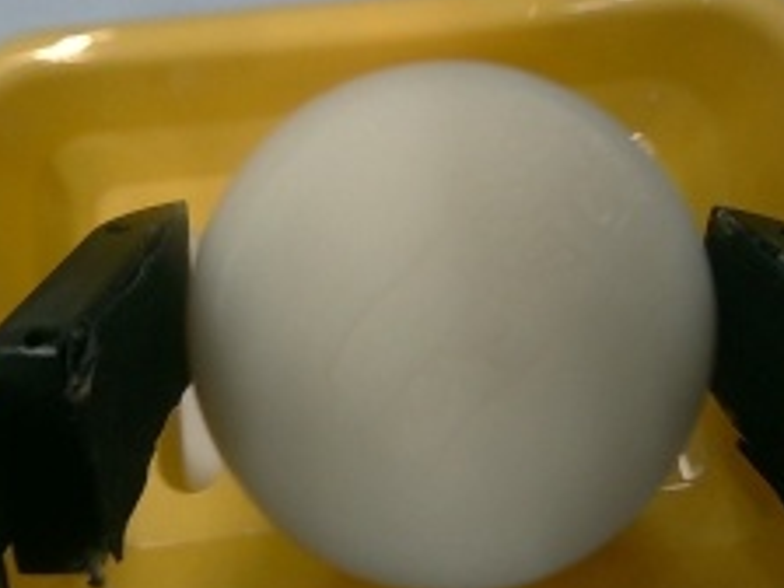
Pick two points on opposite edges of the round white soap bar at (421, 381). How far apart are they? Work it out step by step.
Actual span ≈ 6.2 cm
Edges: (332, 562), (566, 92)
Span in the image = √((566 − 332)² + (562 − 92)²) = 525 px
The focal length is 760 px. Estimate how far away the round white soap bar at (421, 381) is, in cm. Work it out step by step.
Depth = focal length × actual span ÷ span in the image = 760 × 6.2 ÷ 525 = 9.0 cm
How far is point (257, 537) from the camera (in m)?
0.118
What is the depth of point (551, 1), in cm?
10.5
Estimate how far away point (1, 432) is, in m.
0.066
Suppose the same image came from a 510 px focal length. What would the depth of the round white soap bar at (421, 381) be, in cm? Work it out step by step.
Depth = focal length × actual span ÷ span in the image = 510 × 6.2 ÷ 525 = 6.0 cm
